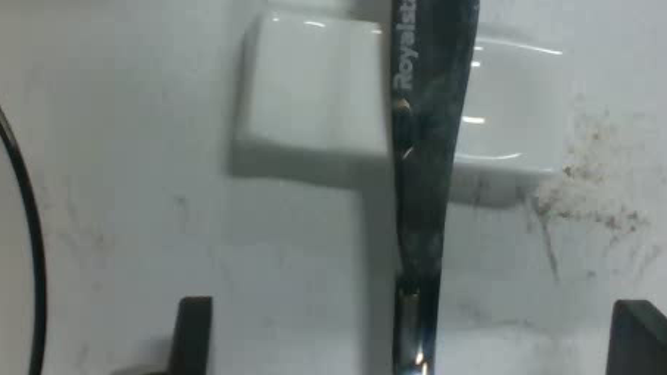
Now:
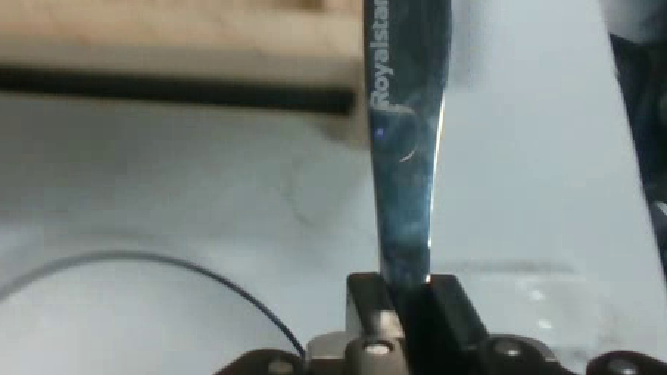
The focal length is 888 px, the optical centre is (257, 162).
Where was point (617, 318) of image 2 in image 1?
[602, 139]
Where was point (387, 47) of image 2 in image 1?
moved
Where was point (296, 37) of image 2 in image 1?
out of view
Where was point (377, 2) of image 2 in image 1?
moved
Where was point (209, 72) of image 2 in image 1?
out of view
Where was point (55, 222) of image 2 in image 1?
out of view
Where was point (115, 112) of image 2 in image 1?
out of view
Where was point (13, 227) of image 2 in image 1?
out of view
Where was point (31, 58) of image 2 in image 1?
out of view
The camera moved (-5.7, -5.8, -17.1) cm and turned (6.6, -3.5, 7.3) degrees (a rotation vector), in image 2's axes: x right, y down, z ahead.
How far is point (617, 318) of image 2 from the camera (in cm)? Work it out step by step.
Same point in image 1: (602, 139)
Lens distortion: small
Without the rotation = (602, 139) rotated by (-6.6, 3.5, -7.3) degrees = (667, 194)
Parallax in y = 194 - 318 = -124 px
Pixels from centre = 194 - 162 = 32 px
Depth = (focal length * move down - pixels from centre * move ahead) / parallax = (888 * (-5.8) - 32 * (-17.1)) / (-124) = (-5150.4 - (-547.2)) / (-124) = -4603.2 / (-124) = 37.1 cm
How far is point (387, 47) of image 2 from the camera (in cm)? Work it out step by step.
Same point in image 1: it moved, so can't triangulate
Depth by eye ≈ 17.2 cm
